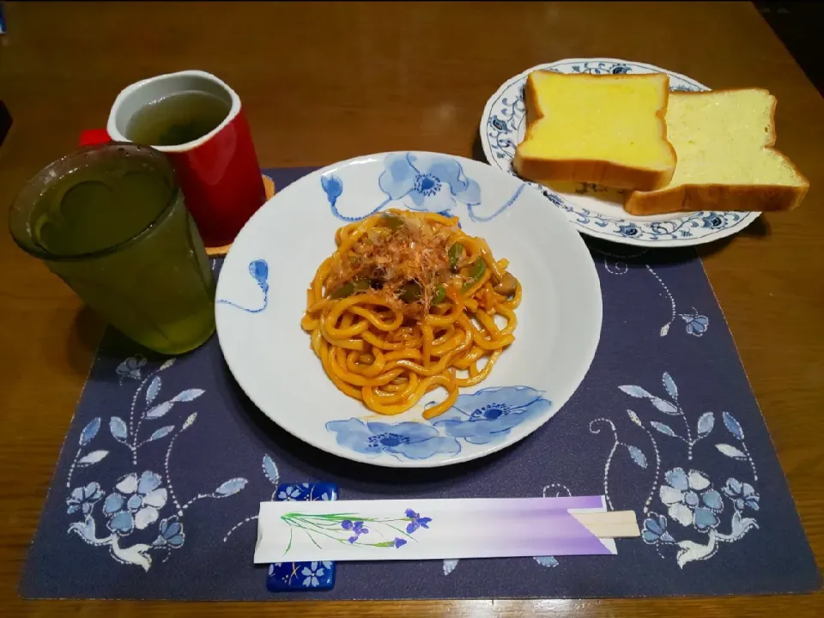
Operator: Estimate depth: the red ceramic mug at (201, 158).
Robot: 38.0 centimetres.
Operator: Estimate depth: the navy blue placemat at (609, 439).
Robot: 36.7 centimetres.
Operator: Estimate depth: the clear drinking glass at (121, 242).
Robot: 33.3 centimetres.
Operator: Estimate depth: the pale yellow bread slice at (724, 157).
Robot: 48.1 centimetres.
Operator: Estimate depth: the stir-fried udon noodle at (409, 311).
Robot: 40.0 centimetres.
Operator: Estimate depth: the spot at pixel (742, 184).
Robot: 45.4 centimetres.
